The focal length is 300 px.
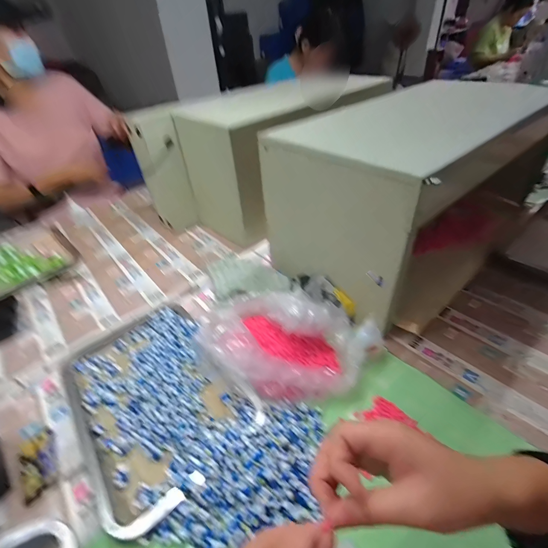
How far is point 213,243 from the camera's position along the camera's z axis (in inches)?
30.26

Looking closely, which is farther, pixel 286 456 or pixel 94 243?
pixel 94 243

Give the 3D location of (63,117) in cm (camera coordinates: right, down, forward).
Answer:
(-73.5, -54.8, 104.1)

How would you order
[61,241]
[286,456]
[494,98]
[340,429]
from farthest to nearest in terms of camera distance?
[61,241]
[494,98]
[286,456]
[340,429]

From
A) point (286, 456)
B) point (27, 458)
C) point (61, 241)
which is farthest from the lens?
point (61, 241)

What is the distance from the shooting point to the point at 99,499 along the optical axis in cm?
34.3

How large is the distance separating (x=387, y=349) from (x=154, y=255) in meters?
0.58

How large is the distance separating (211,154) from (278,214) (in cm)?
30.1

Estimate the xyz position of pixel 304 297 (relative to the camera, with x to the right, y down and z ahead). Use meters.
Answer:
(0.047, 0.037, 0.468)

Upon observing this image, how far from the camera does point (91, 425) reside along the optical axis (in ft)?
1.35

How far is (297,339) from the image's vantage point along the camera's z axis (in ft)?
1.58

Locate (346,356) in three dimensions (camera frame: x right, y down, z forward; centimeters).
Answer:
(11.0, 12.5, 45.2)

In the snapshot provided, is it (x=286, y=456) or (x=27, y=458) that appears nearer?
(x=286, y=456)

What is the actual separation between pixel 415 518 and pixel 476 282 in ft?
1.56

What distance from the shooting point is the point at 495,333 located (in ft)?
1.53

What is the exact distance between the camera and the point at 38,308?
0.62 meters

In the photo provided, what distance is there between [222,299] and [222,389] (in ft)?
0.64

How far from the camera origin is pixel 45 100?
99.7 centimetres

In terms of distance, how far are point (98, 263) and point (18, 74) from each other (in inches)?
27.73

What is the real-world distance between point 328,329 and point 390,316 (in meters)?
0.11

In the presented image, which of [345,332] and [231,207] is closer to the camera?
[345,332]

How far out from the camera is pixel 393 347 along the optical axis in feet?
1.55

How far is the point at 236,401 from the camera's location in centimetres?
41.9
